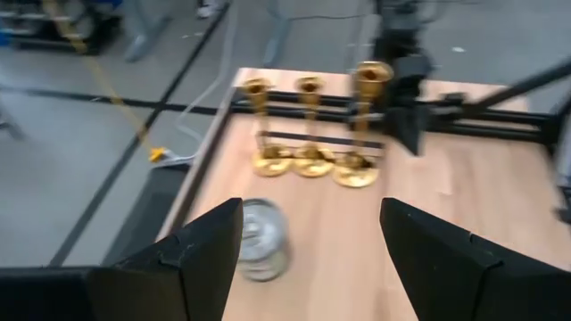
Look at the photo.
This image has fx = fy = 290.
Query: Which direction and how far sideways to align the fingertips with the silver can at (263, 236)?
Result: Left: 0.038 metres
